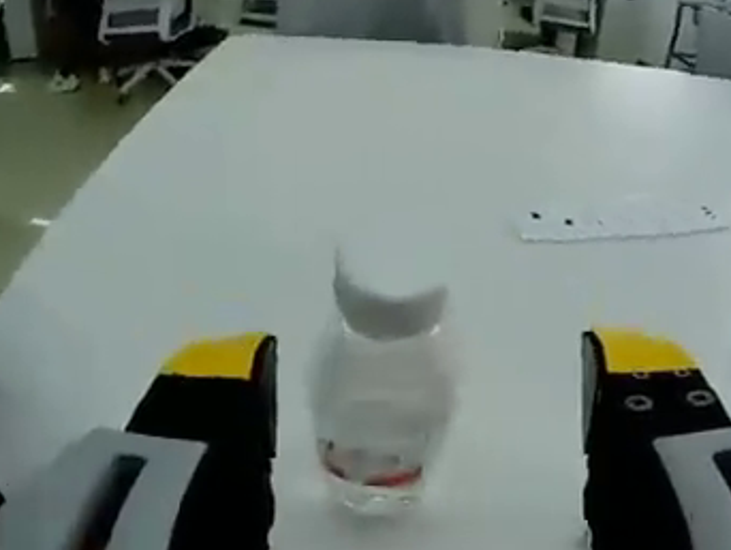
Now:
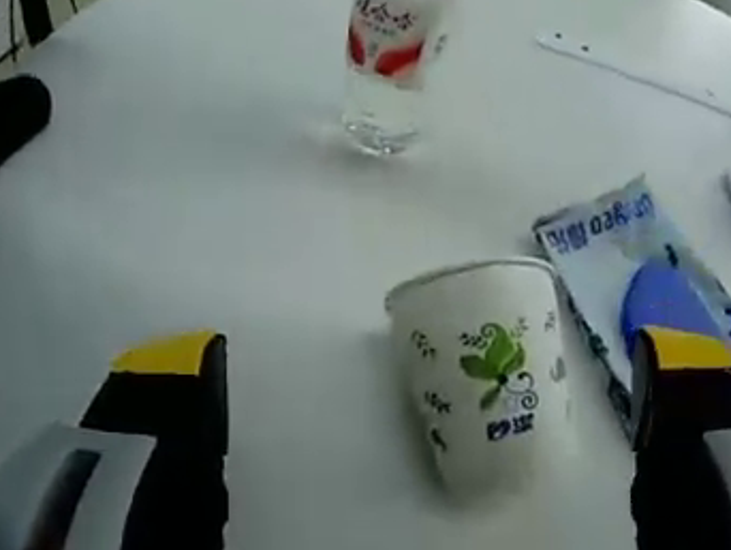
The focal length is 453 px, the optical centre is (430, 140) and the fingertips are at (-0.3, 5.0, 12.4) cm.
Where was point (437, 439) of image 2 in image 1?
out of view
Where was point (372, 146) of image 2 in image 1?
[375, 502]
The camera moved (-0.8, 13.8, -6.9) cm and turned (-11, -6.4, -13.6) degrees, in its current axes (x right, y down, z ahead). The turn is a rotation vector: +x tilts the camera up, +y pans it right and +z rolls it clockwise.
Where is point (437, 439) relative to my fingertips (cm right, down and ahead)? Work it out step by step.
Same point in image 1: out of view, so can't triangulate
Depth by eye ~ 13.7 cm
Right of the camera ~ 0.3 cm
Down from the camera ~ 10.8 cm
From the fingertips = (right, down, depth) - fingertips = (0.3, 10.8, 13.7) - (-0.3, 5.0, 12.4) = (0.6, 5.8, 1.3) cm
Between the fingers? no
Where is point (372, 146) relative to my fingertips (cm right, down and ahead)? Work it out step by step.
Same point in image 1: (375, 502)
Lens distortion: too large to triangulate
Depth by eye ~ 28.0 cm
Right of the camera = (x - centre x) * depth / focal length = (372 - 430) * 28.0 / 453 = -3.6 cm
Down from the camera = (y - centre y) * depth / focal length = (146 - 140) * 28.0 / 453 = 0.4 cm
From the fingertips = (right, down, depth) - fingertips = (-3.6, 0.4, 28.0) - (-0.3, 5.0, 12.4) = (-3.3, -4.6, 15.6) cm
Between the fingers? no
